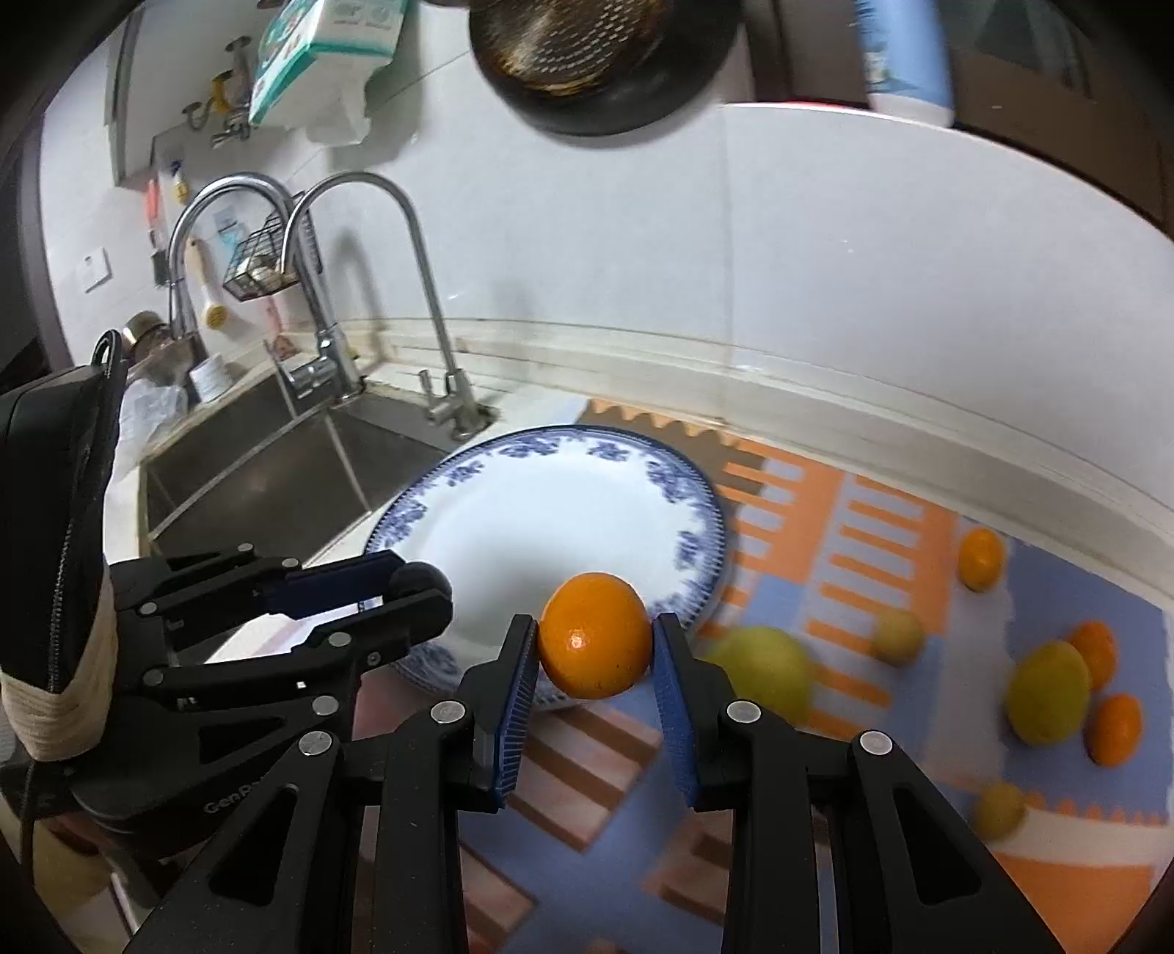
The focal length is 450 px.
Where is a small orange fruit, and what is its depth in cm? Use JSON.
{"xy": [593, 630], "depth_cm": 11.0}
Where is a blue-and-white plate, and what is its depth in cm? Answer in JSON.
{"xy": [523, 511], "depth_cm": 28.7}
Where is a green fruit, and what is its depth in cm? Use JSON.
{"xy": [768, 667], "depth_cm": 14.6}
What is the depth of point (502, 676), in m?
0.092
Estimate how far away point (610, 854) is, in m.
0.134
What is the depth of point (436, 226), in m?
0.404
